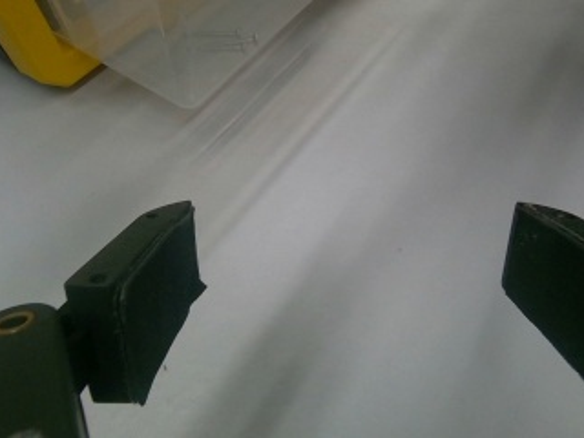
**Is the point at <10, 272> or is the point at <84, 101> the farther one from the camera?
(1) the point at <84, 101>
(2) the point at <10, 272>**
(1)

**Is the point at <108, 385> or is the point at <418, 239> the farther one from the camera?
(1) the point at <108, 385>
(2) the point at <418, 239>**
(2)

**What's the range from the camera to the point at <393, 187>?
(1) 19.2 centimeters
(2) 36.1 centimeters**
(1)

